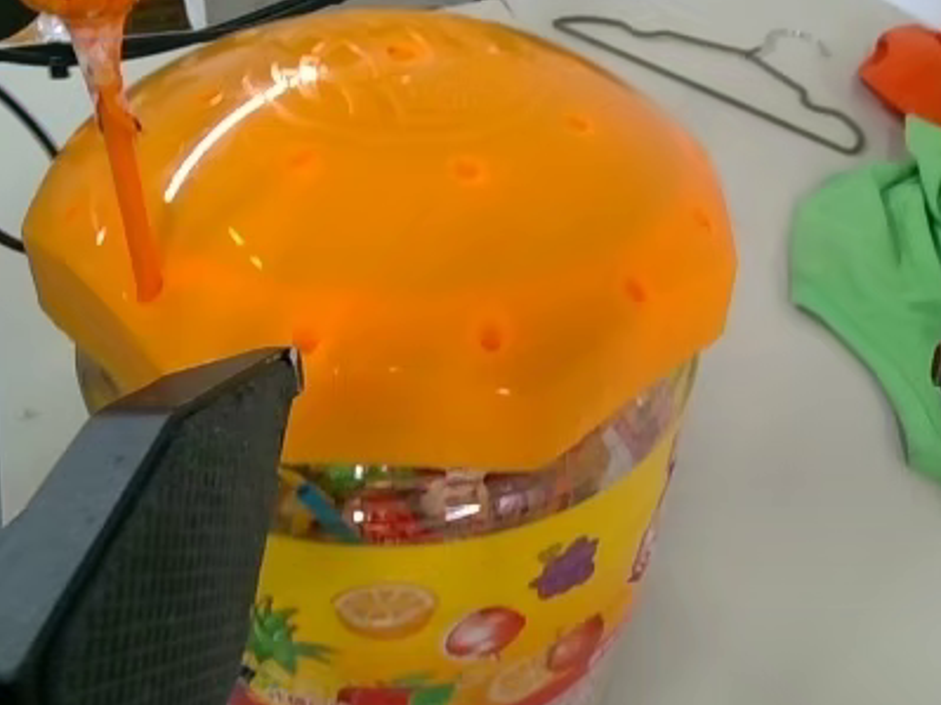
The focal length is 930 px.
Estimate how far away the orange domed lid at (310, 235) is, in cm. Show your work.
Physical size ≈ 13.7 cm
Edge pixels: (26, 225), (731, 250)
Size in pixels = √((731 - 26)² + (250 - 225)²) = 705 px
Distance from the camera = focal length · physical size / size in pixels = 930 · 13.7 / 705 = 18.1 cm
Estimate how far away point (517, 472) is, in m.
0.176
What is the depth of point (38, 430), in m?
0.387
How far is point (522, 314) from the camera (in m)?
0.161
